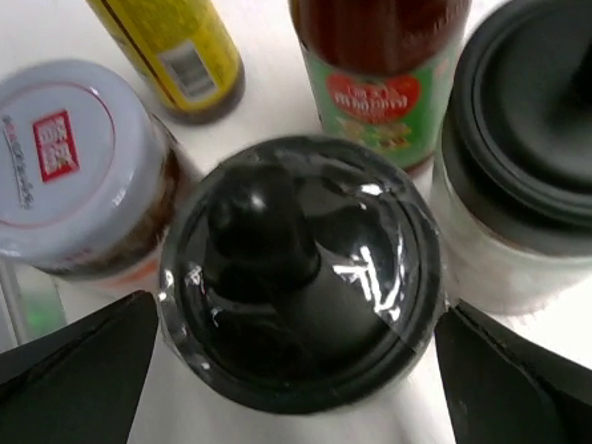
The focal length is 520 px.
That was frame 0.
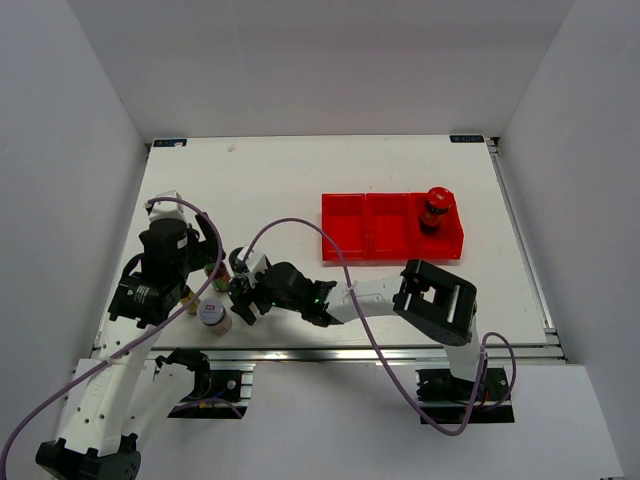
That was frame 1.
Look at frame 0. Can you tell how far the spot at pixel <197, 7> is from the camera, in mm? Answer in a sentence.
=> The spot at pixel <197, 7> has a depth from the camera of 195mm.
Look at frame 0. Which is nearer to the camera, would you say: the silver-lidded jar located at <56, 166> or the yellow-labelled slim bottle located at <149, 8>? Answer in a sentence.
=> Between the silver-lidded jar located at <56, 166> and the yellow-labelled slim bottle located at <149, 8>, the one more in the foreground is the silver-lidded jar.
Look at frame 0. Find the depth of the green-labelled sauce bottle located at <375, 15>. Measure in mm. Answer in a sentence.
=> The green-labelled sauce bottle located at <375, 15> lies at roughly 128mm from the camera.
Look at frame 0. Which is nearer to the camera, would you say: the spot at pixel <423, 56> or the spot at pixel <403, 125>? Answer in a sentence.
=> Measured from the camera, the closer of the spot at pixel <423, 56> and the spot at pixel <403, 125> is the spot at pixel <423, 56>.
